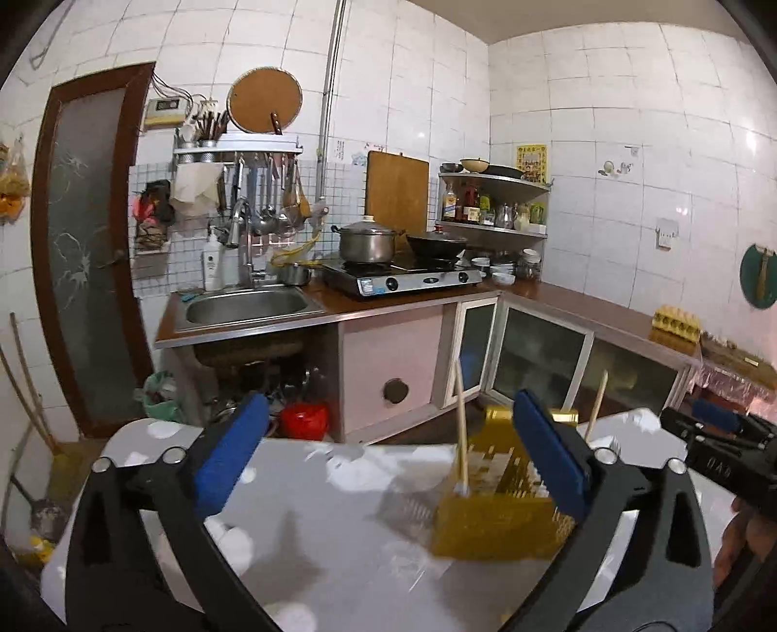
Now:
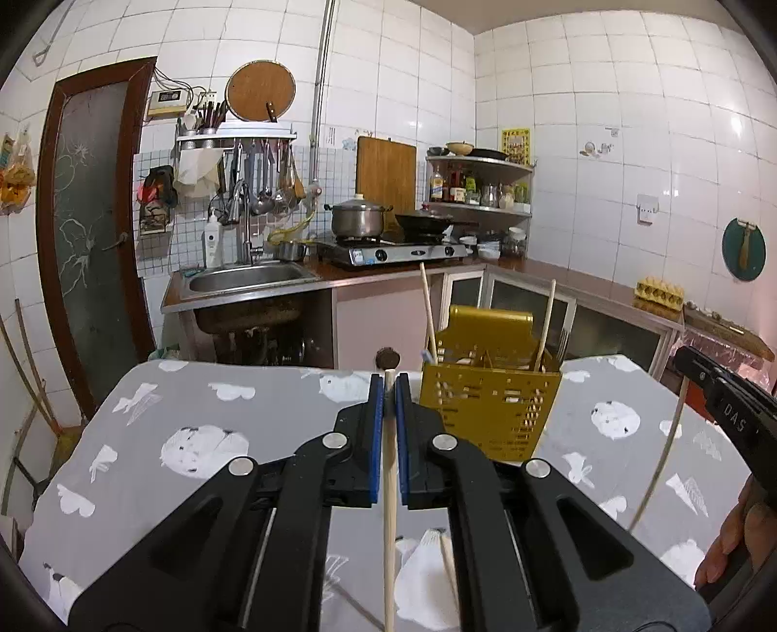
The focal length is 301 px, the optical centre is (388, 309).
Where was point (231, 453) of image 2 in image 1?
[234, 559]
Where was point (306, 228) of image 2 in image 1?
[311, 249]
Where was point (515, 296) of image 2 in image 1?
[528, 324]
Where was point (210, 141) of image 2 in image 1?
[210, 155]
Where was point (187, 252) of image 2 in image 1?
[186, 272]
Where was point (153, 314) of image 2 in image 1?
[151, 337]
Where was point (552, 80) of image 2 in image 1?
[570, 94]
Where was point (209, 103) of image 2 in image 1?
[209, 113]
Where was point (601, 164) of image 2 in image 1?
[620, 184]
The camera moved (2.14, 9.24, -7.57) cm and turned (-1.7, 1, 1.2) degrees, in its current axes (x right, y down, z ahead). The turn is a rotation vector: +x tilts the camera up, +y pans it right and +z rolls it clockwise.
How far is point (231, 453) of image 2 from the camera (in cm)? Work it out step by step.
Same point in image 1: (234, 559)
Lens distortion: too large to triangulate
Depth ≈ 29.4 cm
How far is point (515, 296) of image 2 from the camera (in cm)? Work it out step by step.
Same point in image 1: (528, 324)
Lens distortion: too large to triangulate
Depth ≈ 148.9 cm
